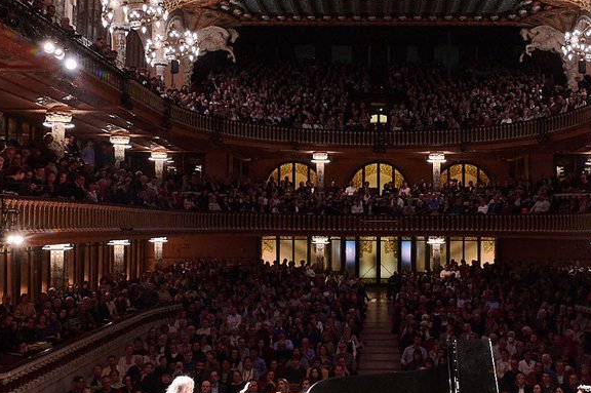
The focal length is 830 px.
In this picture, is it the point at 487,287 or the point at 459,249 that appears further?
the point at 459,249

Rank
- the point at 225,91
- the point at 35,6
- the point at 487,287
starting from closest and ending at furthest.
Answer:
the point at 35,6 < the point at 487,287 < the point at 225,91

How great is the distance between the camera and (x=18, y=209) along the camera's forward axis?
14.2 metres

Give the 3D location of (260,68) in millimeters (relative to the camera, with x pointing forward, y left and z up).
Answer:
(35836, 1497, 5528)

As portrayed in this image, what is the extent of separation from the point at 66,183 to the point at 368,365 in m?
7.54

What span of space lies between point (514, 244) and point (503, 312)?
619 inches

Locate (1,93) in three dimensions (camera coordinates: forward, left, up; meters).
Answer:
(18.82, 6.37, 2.27)

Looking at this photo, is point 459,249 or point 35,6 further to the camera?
point 459,249

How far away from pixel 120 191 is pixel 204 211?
275 inches

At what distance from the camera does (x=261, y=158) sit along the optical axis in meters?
36.9

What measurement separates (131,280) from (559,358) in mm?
14096

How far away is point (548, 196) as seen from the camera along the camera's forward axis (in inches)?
1044

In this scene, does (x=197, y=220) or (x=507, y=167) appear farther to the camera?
(x=507, y=167)

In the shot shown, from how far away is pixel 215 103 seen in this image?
102 feet

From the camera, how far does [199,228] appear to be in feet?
91.1

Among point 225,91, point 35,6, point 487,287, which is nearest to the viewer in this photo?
point 35,6

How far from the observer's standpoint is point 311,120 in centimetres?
3263

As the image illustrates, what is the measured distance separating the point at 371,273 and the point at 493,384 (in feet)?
96.0

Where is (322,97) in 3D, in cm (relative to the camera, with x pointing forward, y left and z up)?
(3448, -114, 410)

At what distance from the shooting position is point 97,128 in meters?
24.1

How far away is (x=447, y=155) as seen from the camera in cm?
3530

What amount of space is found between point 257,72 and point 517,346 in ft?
72.3

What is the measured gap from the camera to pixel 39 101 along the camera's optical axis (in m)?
19.4
